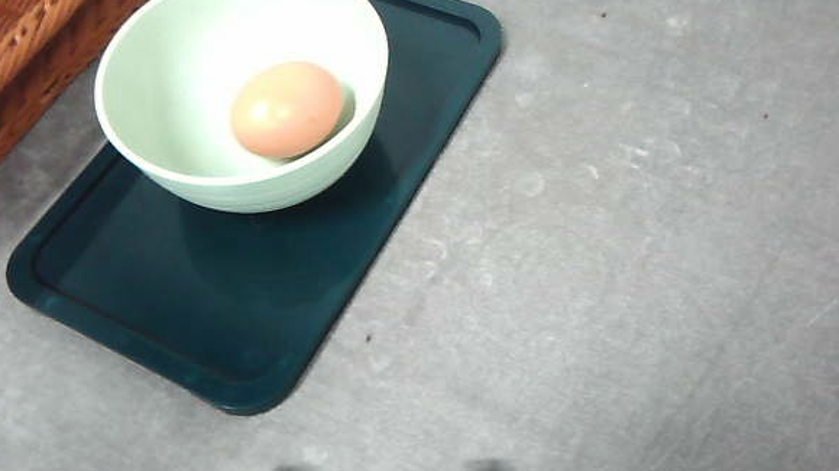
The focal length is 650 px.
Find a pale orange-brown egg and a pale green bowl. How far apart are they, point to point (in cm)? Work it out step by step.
Pale orange-brown egg: pixel (287, 109), depth ≈ 30.9 cm
Pale green bowl: pixel (175, 68), depth ≈ 33.2 cm
Offset in the image plane ≈ 6.6 cm
Depth offset = 33.2 - 30.9 = 2.3 cm
Total distance = √(offset in the image plane² + depth offset²) = √(6.6² + 2.3²) = 7.0 cm
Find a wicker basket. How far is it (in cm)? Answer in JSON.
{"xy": [18, 41], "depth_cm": 31.2}
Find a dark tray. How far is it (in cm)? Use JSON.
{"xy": [223, 301], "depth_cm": 31.2}
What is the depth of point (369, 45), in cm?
30.6
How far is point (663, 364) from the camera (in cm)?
28.9
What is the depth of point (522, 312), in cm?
30.4
